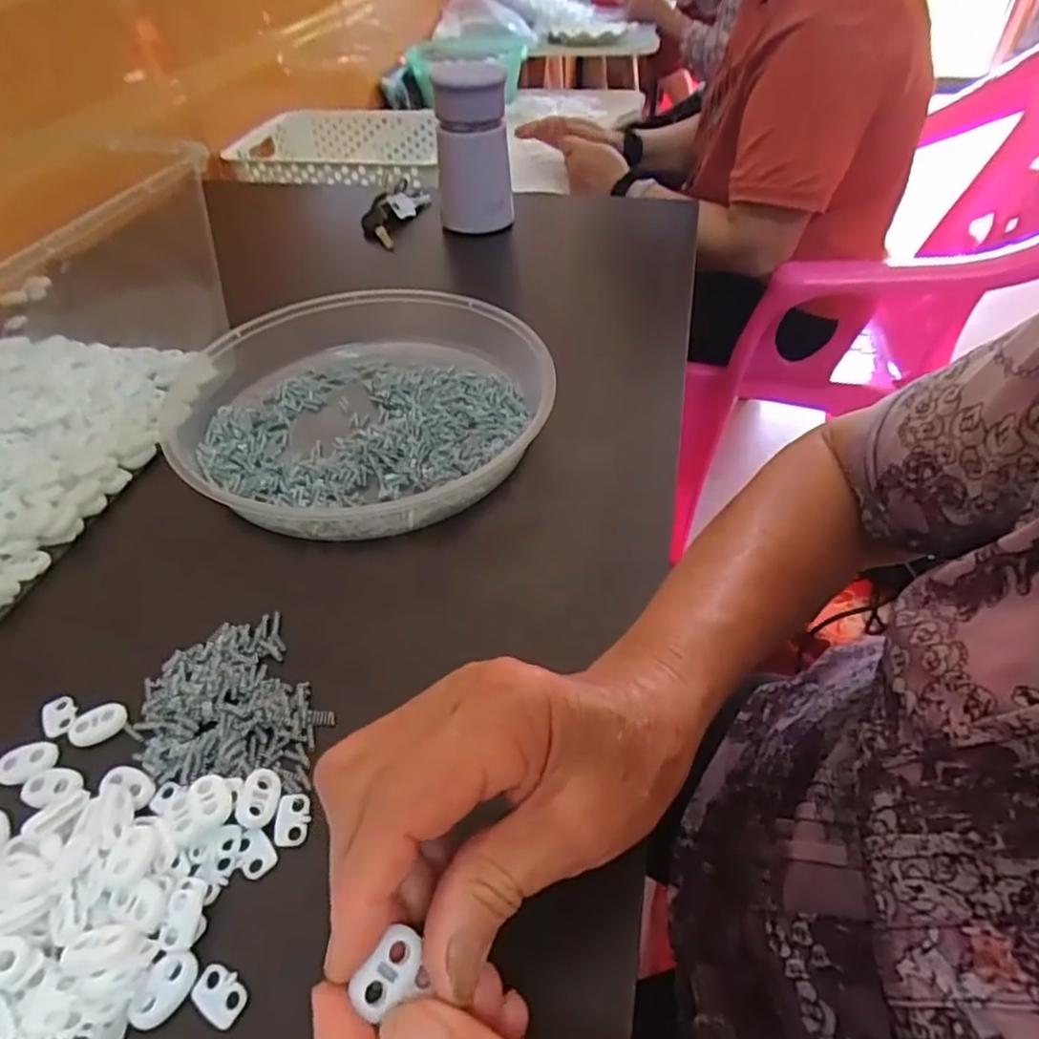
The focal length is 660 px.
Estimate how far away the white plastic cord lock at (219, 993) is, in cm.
21.7
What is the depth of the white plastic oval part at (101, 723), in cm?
28.7
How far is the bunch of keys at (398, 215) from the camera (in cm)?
67.8
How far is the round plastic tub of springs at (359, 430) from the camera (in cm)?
42.7
